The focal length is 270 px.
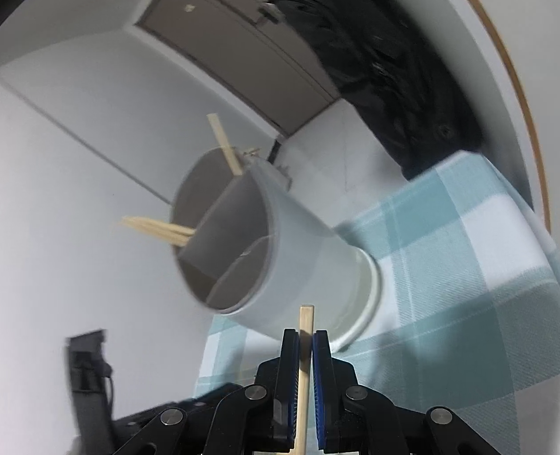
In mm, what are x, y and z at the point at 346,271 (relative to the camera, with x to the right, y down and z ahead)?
(52, 34, 205)

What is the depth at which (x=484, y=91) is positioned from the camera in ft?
0.628

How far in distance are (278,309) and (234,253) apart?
0.232ft

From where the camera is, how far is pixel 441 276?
0.178 metres

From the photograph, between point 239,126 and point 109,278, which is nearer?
point 109,278

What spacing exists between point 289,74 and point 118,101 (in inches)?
55.38

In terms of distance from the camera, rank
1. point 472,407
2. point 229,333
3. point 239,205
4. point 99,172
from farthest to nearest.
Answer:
point 99,172
point 229,333
point 239,205
point 472,407

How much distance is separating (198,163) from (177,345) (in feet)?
3.616

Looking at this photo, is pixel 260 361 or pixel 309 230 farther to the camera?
pixel 260 361

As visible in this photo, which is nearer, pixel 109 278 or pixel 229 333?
pixel 229 333

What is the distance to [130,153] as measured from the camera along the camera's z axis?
1.386 meters

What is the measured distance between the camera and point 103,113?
1.352 metres

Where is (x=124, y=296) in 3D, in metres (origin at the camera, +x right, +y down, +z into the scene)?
(-0.688, 0.273, 1.030)

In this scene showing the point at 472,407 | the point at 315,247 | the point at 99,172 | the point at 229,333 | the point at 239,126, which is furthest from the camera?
the point at 239,126

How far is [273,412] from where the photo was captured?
67mm

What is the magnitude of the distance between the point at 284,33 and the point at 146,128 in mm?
1332

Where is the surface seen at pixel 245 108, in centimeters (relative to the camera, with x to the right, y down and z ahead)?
(-33.6, -112.3, 240.1)

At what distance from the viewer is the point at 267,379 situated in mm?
84

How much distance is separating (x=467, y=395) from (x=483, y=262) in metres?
0.094

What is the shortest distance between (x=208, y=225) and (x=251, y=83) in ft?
7.978

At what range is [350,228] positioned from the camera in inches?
12.00

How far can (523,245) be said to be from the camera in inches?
5.23

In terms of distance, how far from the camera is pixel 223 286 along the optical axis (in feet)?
0.665
